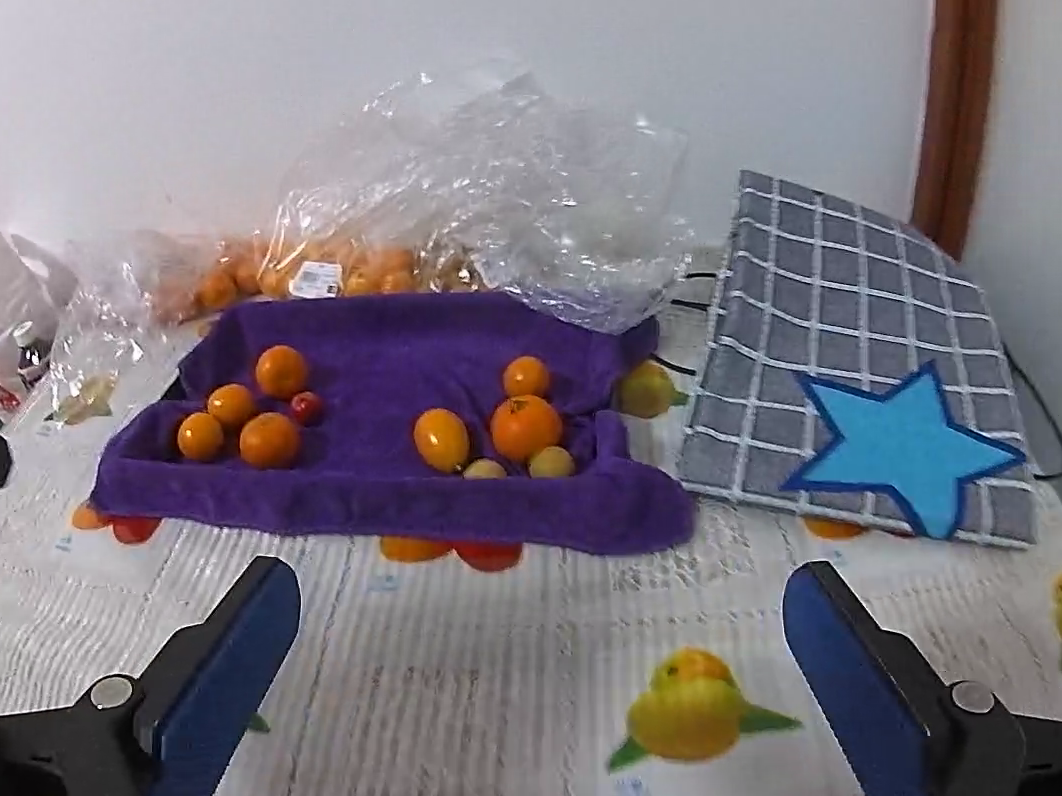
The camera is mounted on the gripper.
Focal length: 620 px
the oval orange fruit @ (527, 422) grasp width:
4.2 cm
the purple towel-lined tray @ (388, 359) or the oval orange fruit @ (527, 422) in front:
the oval orange fruit
